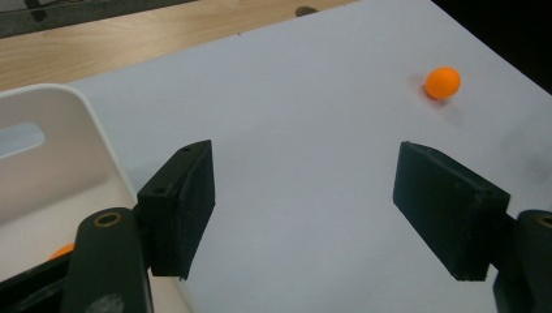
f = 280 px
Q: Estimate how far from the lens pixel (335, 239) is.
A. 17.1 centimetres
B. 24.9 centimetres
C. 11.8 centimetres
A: B. 24.9 centimetres
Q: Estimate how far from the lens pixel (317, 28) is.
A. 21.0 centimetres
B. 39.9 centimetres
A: B. 39.9 centimetres
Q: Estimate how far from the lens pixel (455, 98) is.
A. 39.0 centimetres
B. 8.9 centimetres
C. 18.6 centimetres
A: A. 39.0 centimetres
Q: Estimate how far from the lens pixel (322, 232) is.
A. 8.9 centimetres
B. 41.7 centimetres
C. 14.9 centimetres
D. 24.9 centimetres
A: D. 24.9 centimetres
